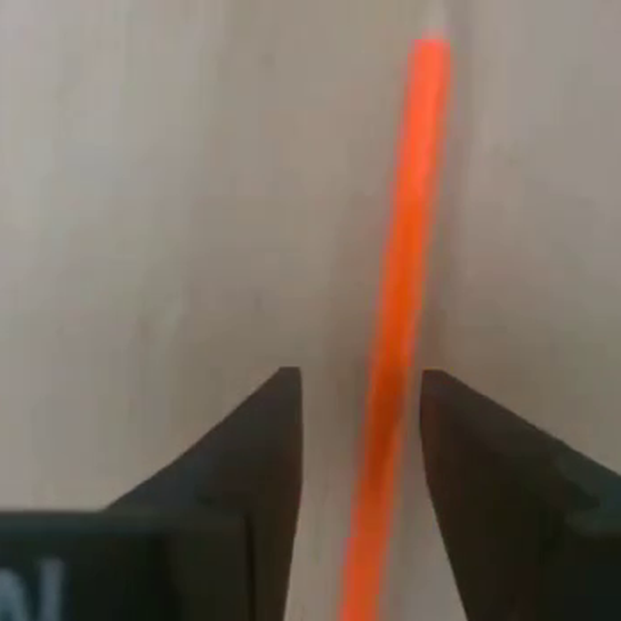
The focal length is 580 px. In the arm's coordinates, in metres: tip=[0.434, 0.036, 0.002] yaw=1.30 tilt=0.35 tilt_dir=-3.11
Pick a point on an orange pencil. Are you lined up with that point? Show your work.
Orange pencil: pixel (401, 299)
Going straight down, the gripper lands at: (363, 400)
Gap right in the image ≈ 0.008 m
Gap up in the image ≈ 0.021 m
Image right, in the arm's axes = (cos(yaw), sin(yaw)) = (cos(1.30), sin(1.30)) = (0.267, 0.964)
Image up, in the arm's axes = (-sin(yaw), cos(yaw)) = (-0.964, 0.267)
Move = gap right · image right + gap up · image up = 0.008 · (0.267, 0.964) + 0.021 · (-0.964, 0.267) = (-0.018, 0.013) m
Goal = tip + move = (0.434, 0.036) + (-0.018, 0.013) = (0.416, 0.049) m
Length of the move = √((-0.018)² + 0.013²) = 0.022 m
Lined up (within 0.02 m)? 0.022 ≥ 0.02, so no
